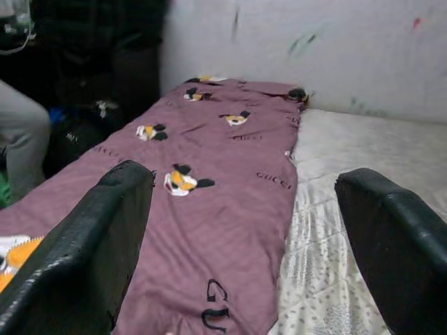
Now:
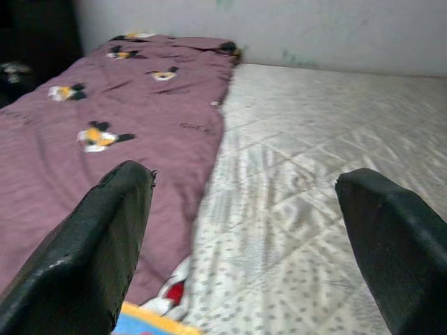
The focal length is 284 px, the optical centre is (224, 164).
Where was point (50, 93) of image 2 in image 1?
[137, 132]
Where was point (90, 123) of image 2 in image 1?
[173, 166]
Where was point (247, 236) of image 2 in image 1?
[332, 306]
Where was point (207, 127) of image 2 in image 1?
[282, 178]
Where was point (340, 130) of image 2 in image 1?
[420, 191]
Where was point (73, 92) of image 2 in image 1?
[156, 132]
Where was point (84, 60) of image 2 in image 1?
[163, 100]
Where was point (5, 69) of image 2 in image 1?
[99, 106]
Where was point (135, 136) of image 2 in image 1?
[214, 182]
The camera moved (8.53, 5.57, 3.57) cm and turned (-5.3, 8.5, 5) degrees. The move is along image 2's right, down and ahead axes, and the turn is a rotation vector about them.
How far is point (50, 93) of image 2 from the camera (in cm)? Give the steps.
Same point in image 1: (137, 132)
Lens distortion: small
Corrected for the turn = (137, 132) rotated by (5.3, -8.5, -5) degrees = (83, 113)
Parallax in x = 83 - 50 = 33 px
Pixels from centre = 83 - 224 = -141 px
Depth = (focal length * move right - pixels from centre * move ahead) / parallax = (284 * 8.53 - (-141) * 3.57) / 33 = (2422.52 - (-503.37)) / 33 = 2925.89 / 33 = 88.7 cm
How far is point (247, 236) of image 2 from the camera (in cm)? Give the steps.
Same point in image 1: (332, 306)
Lens distortion: small
Corrected for the turn = (332, 306) rotated by (5.3, -8.5, -5) degrees = (293, 262)
Parallax in x = 293 - 247 = 46 px
Pixels from centre = 293 - 224 = 69 px
Depth = (focal length * move right - pixels from centre * move ahead) / parallax = (284 * 8.53 - 69 * 3.57) / 46 = (2422.52 - 246.33) / 46 = 2176.19 / 46 = 47.3 cm
